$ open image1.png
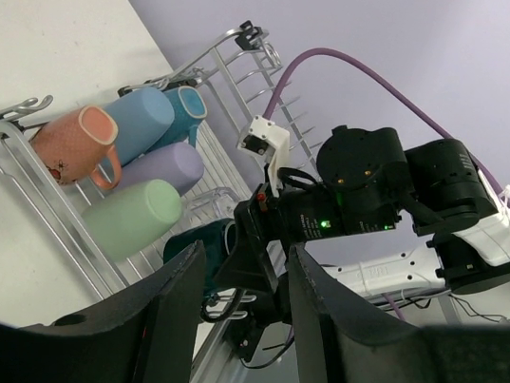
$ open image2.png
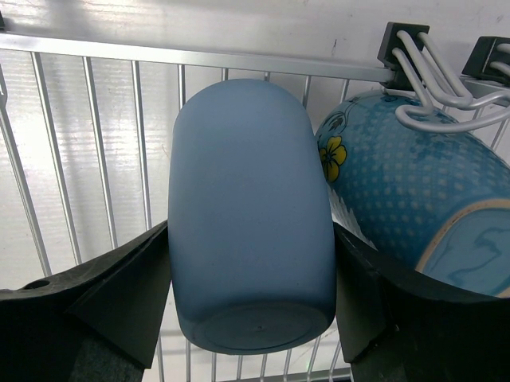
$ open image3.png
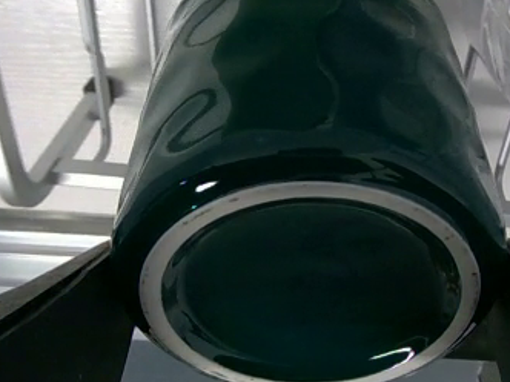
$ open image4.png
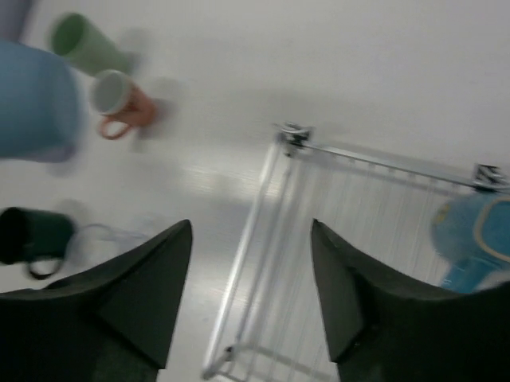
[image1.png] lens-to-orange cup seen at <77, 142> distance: 38.4 centimeters
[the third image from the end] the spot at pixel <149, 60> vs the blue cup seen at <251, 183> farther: the spot at pixel <149, 60>
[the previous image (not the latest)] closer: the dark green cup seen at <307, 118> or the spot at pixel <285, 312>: the dark green cup seen at <307, 118>
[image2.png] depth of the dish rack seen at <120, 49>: 13.8 centimeters
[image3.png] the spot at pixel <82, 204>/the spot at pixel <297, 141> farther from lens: the spot at pixel <82, 204>
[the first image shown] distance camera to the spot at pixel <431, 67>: 69.1 centimeters
